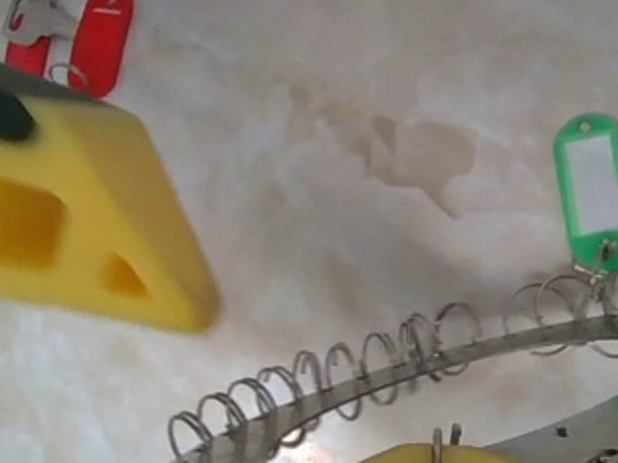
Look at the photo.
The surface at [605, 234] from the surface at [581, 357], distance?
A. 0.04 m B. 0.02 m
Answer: A
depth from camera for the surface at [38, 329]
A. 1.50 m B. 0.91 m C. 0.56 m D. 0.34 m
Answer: D
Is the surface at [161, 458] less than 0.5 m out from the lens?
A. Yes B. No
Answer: A
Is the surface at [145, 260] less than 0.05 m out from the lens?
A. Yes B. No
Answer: B
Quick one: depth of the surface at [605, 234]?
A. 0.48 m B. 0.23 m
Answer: B
